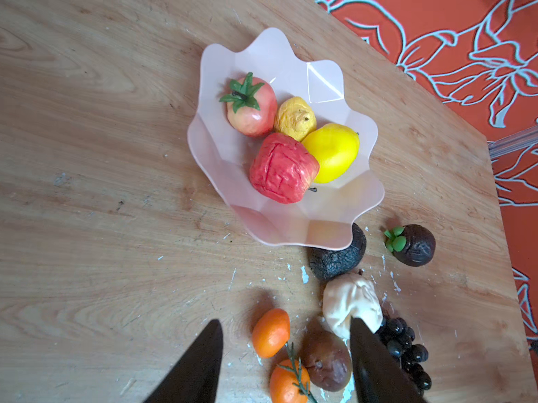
left/right distance from the fingertips to the fruit bowl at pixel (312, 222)
In cm, please. Roughly is fine. Don't use digits.
Answer: Right: four centimetres.
Is the brown-green fruit at pixel (326, 358) less than 37 centimetres away from the gripper tips or not? (Y/N)
Answer: Y.
Along the gripper's forward direction, how far do the fingertips have left to the dark avocado at pixel (331, 264)? In cm, please. Roughly is fine. Don't use digits.
Answer: Fifteen centimetres.
Along the direction of approach, how far does the fruit bowl lie ahead of the tips? In cm, please. Roughly is fine. Don't use digits.
Answer: Eighteen centimetres.
aim check on the dark avocado at pixel (331, 264), tolerance 4.6 centimetres
(Y/N)
Answer: N.
